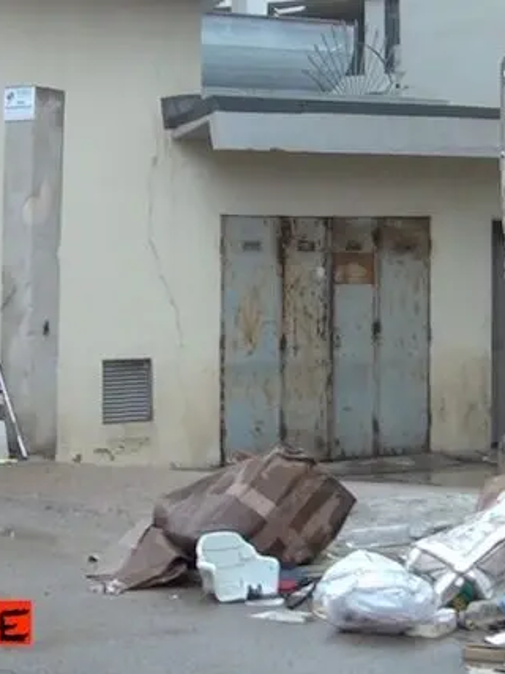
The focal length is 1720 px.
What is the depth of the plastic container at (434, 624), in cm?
775.0
